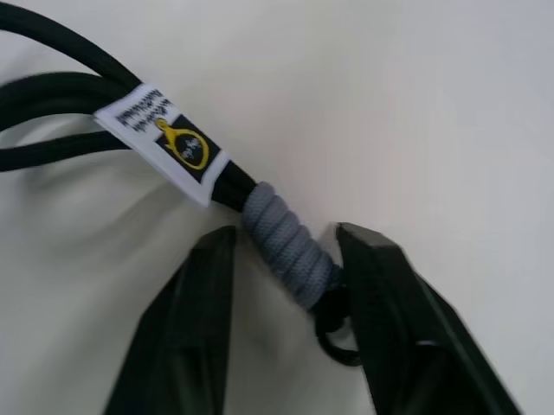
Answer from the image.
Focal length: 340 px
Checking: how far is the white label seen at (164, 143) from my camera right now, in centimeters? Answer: About 8 centimeters
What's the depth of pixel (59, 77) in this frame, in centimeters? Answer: About 8 centimeters
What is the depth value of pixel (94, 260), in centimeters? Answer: About 9 centimeters
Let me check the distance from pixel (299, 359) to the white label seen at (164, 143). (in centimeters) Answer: About 7 centimeters
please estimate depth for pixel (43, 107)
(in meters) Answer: About 0.08 meters
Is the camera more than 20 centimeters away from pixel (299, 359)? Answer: Nope
